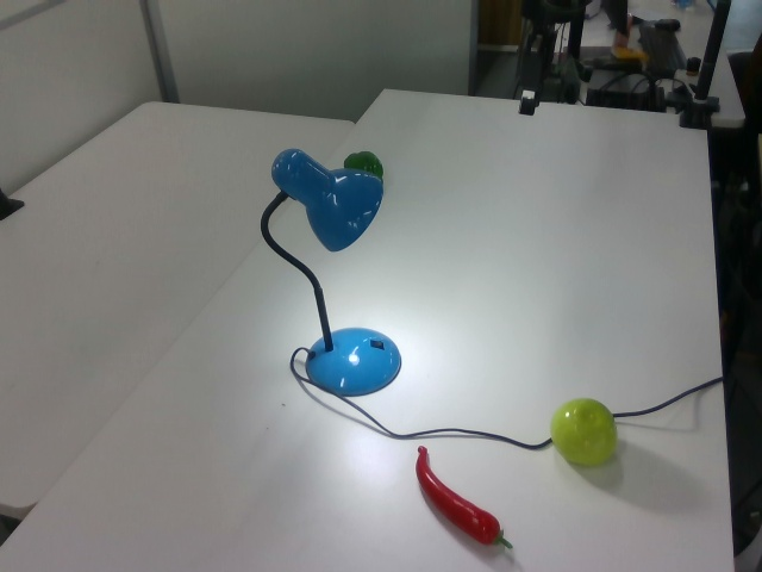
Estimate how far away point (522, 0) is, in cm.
95.9
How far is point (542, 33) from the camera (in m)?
0.954
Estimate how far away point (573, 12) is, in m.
0.951
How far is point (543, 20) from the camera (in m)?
0.945
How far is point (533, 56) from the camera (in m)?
0.945
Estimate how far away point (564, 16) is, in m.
0.944
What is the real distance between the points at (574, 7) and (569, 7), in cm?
1.2
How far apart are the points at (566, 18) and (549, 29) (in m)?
0.024
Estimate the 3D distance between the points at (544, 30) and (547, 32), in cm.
0.5
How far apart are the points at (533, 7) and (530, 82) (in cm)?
9.4
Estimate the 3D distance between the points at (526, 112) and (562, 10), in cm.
14.4
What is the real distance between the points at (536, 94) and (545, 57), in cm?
5.1
